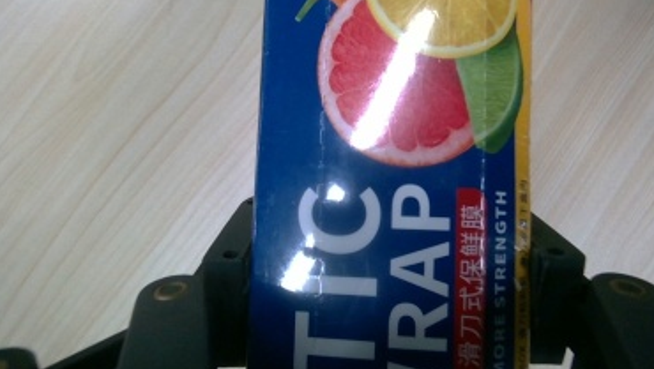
Comparing how far the box at pixel (389, 202) and pixel (163, 105) are from the camera, the nearer is the box at pixel (389, 202).
The estimated depth of pixel (387, 279) from the camera is 7 cm.
The depth of pixel (492, 267) is 7 cm.
The depth of pixel (221, 45) is 24 cm.
In camera coordinates, pixel (646, 271) has a depth of 22 cm.
Straight-line distance, the box at pixel (389, 202) to pixel (471, 359): 3 cm.
From the lens, pixel (499, 237) is about 7 cm away.
